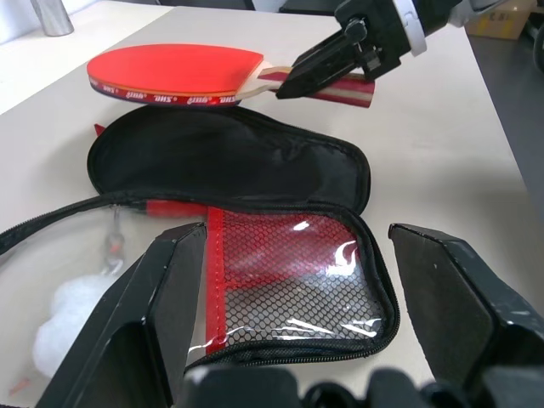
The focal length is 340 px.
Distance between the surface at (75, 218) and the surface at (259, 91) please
18.3 centimetres

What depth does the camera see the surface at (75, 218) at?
27.3 centimetres

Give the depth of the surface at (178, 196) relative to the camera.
26.7 centimetres

